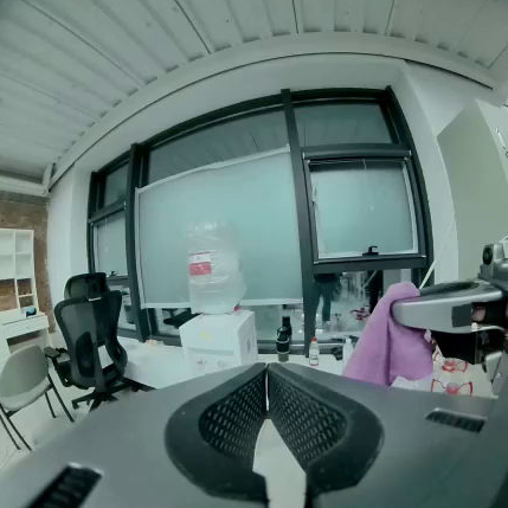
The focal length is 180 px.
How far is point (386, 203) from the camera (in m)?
1.122
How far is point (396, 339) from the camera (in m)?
0.154
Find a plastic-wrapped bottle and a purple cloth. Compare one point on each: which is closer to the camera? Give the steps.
Plastic-wrapped bottle: at (216, 278), depth ≈ 76.4 cm
Purple cloth: at (388, 351), depth ≈ 16.2 cm
Depths: 16.2 < 76.4
Answer: purple cloth
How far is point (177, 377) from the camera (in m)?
1.238
